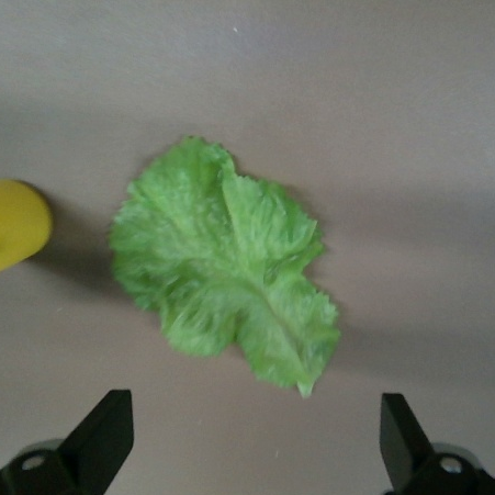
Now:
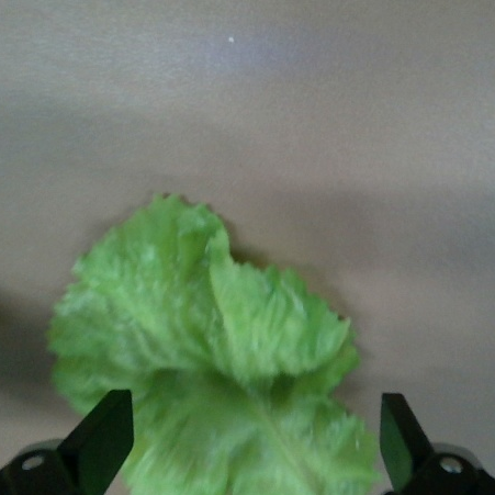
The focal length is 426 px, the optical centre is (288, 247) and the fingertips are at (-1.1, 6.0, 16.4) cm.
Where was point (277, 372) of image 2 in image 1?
[267, 256]
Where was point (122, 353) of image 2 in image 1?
[161, 248]
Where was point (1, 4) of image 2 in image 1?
[79, 5]
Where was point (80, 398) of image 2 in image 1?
[132, 280]
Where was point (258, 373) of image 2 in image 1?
[255, 258]
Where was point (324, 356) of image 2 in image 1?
[299, 242]
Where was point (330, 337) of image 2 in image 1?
[303, 230]
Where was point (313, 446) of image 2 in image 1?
[293, 314]
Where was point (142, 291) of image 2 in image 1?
[177, 199]
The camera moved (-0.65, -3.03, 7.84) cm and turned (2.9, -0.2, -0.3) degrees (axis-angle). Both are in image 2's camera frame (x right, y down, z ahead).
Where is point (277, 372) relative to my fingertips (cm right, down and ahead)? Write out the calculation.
Match in image 1: (267, 256)
Lens distortion: small
Corrected for the turn = (267, 256) rotated by (-2.9, 0.2, 0.3) degrees = (268, 278)
Parallax in y = 278 - 372 = -94 px
Pixels from centre = 278 - 247 = 31 px
Depth = (focal length * move down - pixels from centre * move ahead) / parallax = (426 * (-3.03) - 31 * 7.84) / (-94) = (-1290.78 - 243.04) / (-94) = -1533.82 / (-94) = 16.3 cm
Right of the camera = (x - centre x) * depth / focal length = (277 - 288) * 16.3 / 426 = -0.4 cm
Down from the camera = (y - centre y) * depth / focal length = (372 - 247) * 16.3 / 426 = 4.8 cm
Offset = (right, down, depth) - fingertips = (-0.4, 4.8, 16.3) - (-1.1, 6.0, 16.4) = (0.7, -1.2, -0.1) cm
Between the fingers? maybe
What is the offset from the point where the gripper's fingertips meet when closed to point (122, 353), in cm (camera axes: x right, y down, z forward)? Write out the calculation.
Match in image 1: (161, 248)
Lens distortion: small
Corrected for the turn = (161, 248) rotated by (-2.9, 0.2, 0.3) degrees = (162, 269)
Parallax in y = 269 - 353 = -84 px
Pixels from centre = 269 - 247 = 22 px
Depth = (focal length * move down - pixels from centre * move ahead) / parallax = (426 * (-3.03) - 22 * 7.84) / (-84) = (-1290.78 - 172.48) / (-84) = -1463.26 / (-84) = 17.4 cm
Right of the camera = (x - centre x) * depth / focal length = (122 - 288) * 17.4 / 426 = -6.8 cm
Down from the camera = (y - centre y) * depth / focal length = (353 - 247) * 17.4 / 426 = 4.3 cm
Offset = (right, down, depth) - fingertips = (-6.8, 4.3, 17.4) - (-1.1, 6.0, 16.4) = (-5.7, -1.7, 1.0) cm
Between the fingers? no
